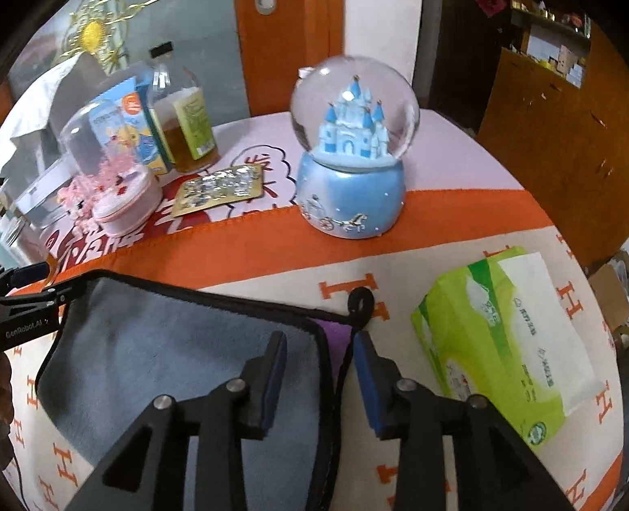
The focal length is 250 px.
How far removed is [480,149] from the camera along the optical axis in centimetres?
36.0

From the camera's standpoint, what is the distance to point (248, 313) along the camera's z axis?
17.7 centimetres

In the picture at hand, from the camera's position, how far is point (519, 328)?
102mm

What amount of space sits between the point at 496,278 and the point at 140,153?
45.2 centimetres

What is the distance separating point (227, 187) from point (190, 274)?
0.395 ft

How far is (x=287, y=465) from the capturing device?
10.8cm

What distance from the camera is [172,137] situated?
263 millimetres

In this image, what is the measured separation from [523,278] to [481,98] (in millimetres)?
2662

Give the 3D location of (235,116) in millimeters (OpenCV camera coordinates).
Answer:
(-168, -301, 455)

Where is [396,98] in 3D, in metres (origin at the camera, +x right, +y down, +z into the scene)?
(0.060, -0.118, 0.150)

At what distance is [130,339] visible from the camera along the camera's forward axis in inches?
6.45

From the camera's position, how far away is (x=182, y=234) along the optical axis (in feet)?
0.81

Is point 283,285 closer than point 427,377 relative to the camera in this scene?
No

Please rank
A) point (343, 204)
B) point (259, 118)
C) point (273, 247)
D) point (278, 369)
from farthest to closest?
1. point (259, 118)
2. point (273, 247)
3. point (343, 204)
4. point (278, 369)

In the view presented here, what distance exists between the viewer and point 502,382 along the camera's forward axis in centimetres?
9.1

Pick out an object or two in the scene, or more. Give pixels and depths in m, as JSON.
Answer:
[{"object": "castle snow globe", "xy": [351, 164], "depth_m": 0.178}, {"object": "green tissue pack", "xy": [509, 339], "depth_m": 0.100}, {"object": "purple underside", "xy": [339, 339], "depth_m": 0.164}]

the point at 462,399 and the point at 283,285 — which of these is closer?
the point at 462,399

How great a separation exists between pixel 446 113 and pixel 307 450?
328.6cm
